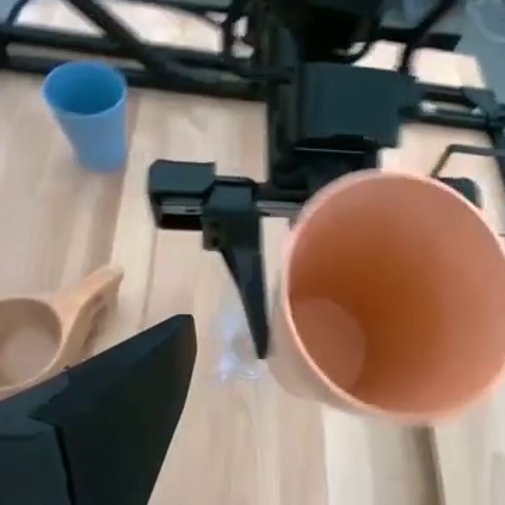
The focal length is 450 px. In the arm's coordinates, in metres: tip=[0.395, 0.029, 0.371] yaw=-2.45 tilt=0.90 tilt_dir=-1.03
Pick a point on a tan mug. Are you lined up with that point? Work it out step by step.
Tan mug: pixel (24, 335)
Where the gripper would land if lowered straight down: (247, 470)
Error right in the image ≈ -0.226 m
Error up in the image ≈ 0.112 m
Image right, in the arm's axes = (cos(yaw), sin(yaw)) = (cos(-2.45), sin(-2.45)) = (-0.770, -0.638)
Image up, in the arm's axes = (-sin(yaw), cos(yaw)) = (0.638, -0.770)
Move = error right × image right + error up × image up = -0.226 × (-0.770, -0.638) + 0.112 × (0.638, -0.770) = (0.245, 0.058) m
Goal = tip + move = (0.395, 0.029) + (0.245, 0.058) = (0.640, 0.087) m
Length of the move = √(0.245² + 0.058²) = 0.252 m
Lined up (within 0.02 m)? 0.252 ≥ 0.02, so no
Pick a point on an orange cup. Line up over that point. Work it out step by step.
Orange cup: pixel (396, 309)
Where the gripper would land if lowered straight down: (247, 470)
Error right in the image ≈ 0.046 m
Error up in the image ≈ 0.044 m
Image right, in the arm's axes = (cos(yaw), sin(yaw)) = (cos(-2.45), sin(-2.45)) = (-0.770, -0.638)
Image up, in the arm's axes = (-sin(yaw), cos(yaw)) = (0.638, -0.770)
Move = error right × image right + error up × image up = 0.046 × (-0.770, -0.638) + 0.044 × (0.638, -0.770) = (-0.007, -0.063) m
Goal = tip + move = (0.395, 0.029) + (-0.007, -0.063) = (0.388, -0.034) m
Length of the move = √((-0.007)² + (-0.063)²) = 0.063 m
Lined up before the move (within 0.02 m)? 0.063 ≥ 0.02, so no
